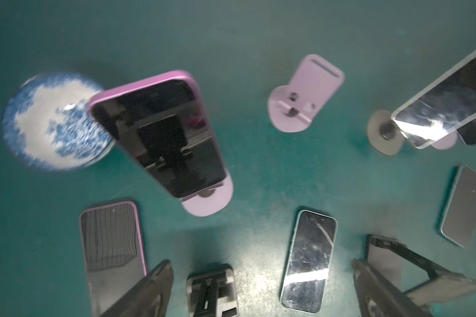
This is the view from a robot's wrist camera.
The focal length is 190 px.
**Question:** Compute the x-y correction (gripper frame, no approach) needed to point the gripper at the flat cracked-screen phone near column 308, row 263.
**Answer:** right by 7.6 centimetres and down by 19.0 centimetres

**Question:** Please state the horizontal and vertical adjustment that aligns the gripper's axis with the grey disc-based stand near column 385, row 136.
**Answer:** right by 24.0 centimetres and down by 3.2 centimetres

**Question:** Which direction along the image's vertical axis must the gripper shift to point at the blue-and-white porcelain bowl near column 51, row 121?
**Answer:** up

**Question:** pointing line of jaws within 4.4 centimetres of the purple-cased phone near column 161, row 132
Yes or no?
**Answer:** no

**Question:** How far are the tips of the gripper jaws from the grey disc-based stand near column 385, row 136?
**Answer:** 38.0 centimetres

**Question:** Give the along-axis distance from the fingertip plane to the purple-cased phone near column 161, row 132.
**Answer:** 8.8 centimetres

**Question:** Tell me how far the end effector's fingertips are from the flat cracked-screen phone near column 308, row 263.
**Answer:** 25.3 centimetres

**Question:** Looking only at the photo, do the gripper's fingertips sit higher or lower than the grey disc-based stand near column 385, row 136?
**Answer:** lower

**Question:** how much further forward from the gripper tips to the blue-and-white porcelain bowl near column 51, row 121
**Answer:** 19.3 centimetres

